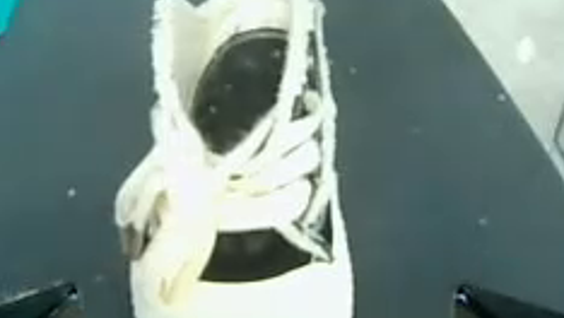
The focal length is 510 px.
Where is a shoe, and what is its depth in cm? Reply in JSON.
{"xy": [227, 210], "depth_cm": 18.5}
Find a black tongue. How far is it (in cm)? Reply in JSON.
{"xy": [237, 90], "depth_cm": 21.9}
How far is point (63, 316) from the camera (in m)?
0.10
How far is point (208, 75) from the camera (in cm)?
23.0
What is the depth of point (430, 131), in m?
0.29
